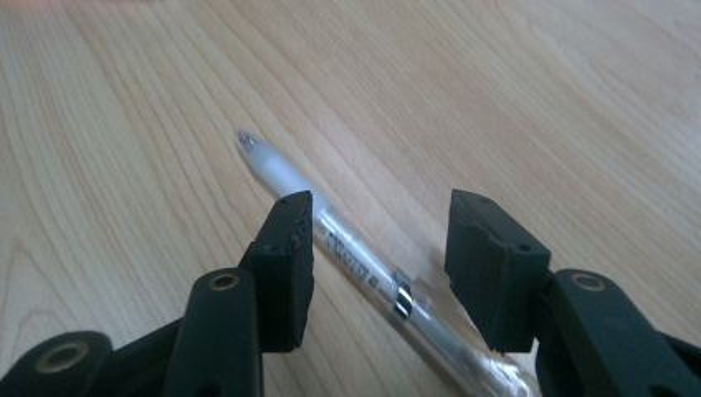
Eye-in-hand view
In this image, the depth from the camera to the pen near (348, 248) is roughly 11.8 centimetres.
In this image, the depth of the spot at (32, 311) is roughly 12.4 centimetres.
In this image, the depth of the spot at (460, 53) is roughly 16.3 centimetres.
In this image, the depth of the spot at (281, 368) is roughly 11.1 centimetres.
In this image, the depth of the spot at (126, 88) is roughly 16.9 centimetres.
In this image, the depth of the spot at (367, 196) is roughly 13.4 centimetres.
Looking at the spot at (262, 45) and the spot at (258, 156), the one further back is the spot at (262, 45).
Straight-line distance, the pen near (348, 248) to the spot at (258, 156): 5.4 centimetres.
